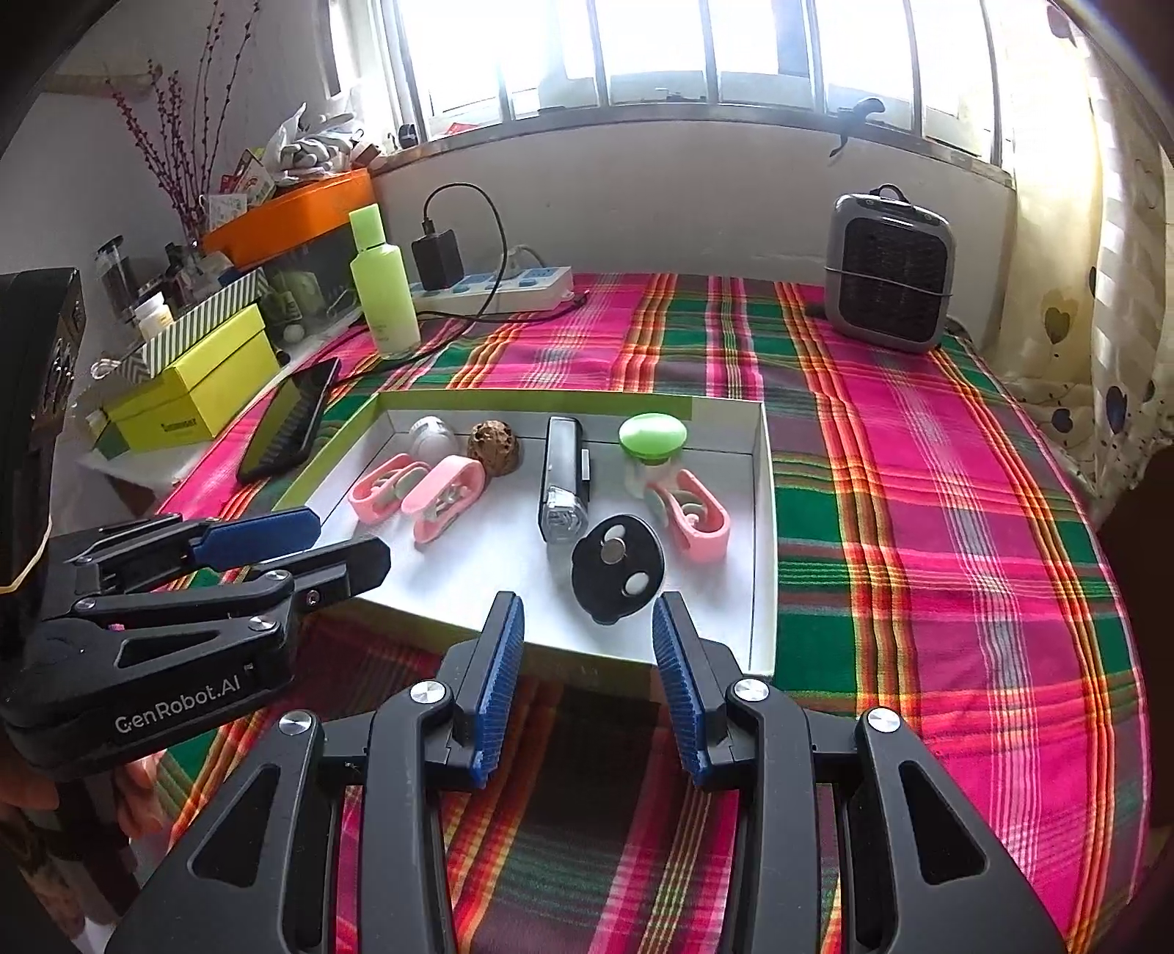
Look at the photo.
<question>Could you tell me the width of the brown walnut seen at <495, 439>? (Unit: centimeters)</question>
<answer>2.4 centimeters</answer>
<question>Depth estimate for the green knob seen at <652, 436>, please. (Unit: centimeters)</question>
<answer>21.1 centimeters</answer>
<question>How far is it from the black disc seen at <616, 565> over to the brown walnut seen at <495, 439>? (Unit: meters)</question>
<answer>0.100 meters</answer>
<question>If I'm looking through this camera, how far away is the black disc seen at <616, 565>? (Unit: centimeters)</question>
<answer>17.7 centimeters</answer>
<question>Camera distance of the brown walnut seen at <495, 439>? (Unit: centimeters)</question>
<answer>23.4 centimeters</answer>
